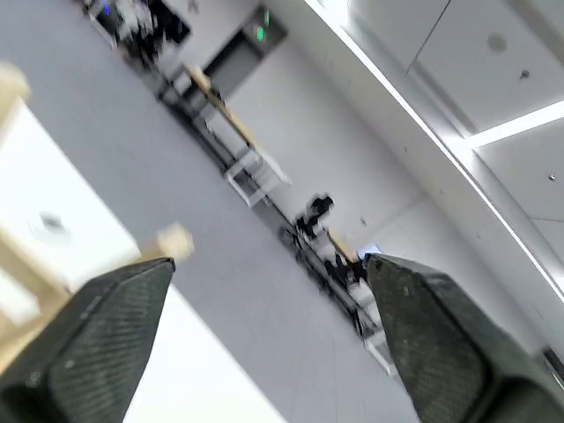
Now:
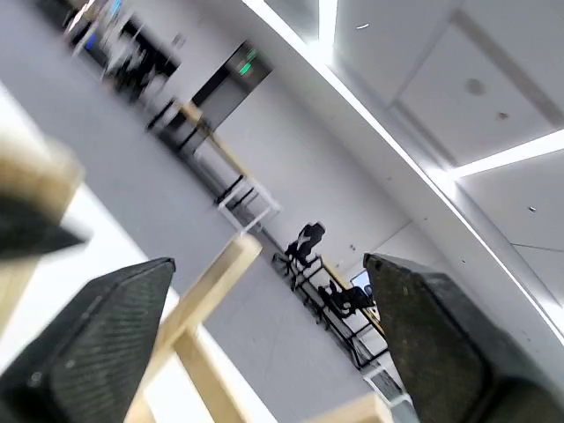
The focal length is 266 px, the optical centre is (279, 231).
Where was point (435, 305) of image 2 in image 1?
on the gripper
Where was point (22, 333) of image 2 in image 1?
out of view
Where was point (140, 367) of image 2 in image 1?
on the gripper
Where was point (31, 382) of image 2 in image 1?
on the gripper
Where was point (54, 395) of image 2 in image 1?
on the gripper
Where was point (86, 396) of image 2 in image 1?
on the gripper
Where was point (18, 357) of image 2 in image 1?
on the gripper
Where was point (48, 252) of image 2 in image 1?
out of view
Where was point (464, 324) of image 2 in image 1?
on the gripper
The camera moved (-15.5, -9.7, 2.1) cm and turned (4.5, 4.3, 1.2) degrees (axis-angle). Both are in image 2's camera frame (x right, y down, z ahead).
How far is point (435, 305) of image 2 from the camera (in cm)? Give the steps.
In image 1: it moves with the camera, so can't triangulate
Depth: about 6.1 cm
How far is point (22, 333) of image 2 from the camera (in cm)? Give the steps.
In image 1: out of view, so can't triangulate
Depth: about 26.4 cm
